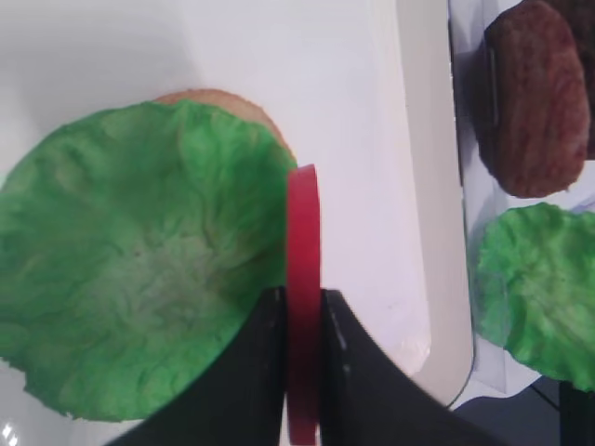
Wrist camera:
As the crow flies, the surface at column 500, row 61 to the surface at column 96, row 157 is 17 cm.
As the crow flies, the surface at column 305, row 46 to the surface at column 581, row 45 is 11 cm.
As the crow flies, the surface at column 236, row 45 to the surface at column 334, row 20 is 5 cm.
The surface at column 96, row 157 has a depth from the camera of 15 cm.
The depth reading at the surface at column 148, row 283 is 16 cm.
